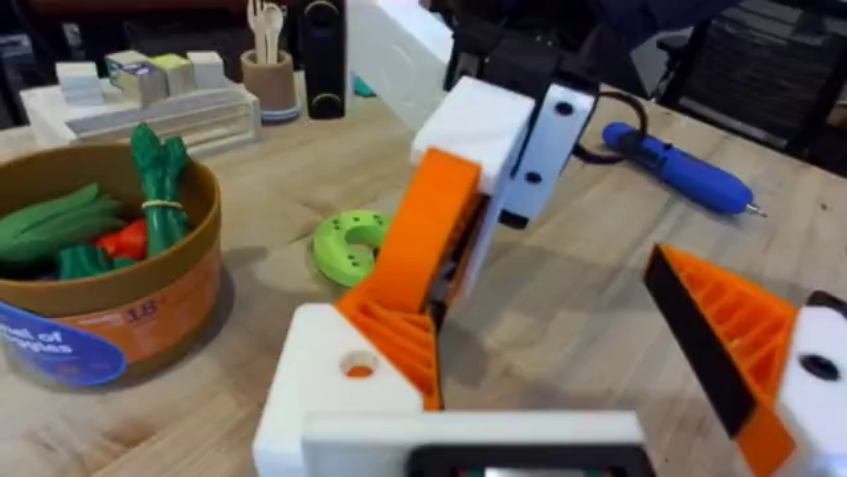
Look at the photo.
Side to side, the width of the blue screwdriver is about 0.042 m.
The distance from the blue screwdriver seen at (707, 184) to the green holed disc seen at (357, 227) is 0.427 m.
